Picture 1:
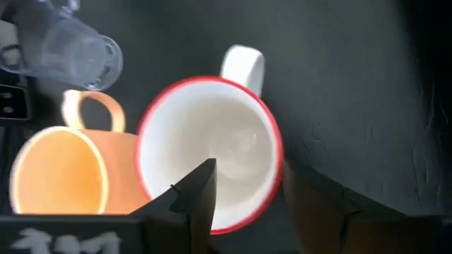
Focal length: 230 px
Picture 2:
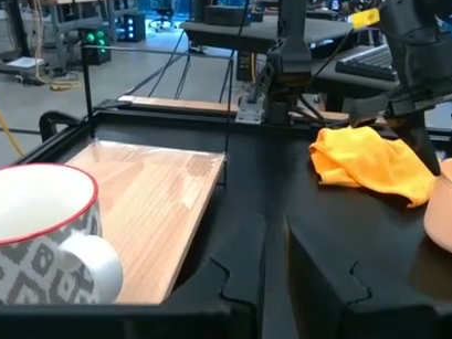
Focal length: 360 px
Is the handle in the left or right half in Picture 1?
Left

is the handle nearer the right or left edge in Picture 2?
Left

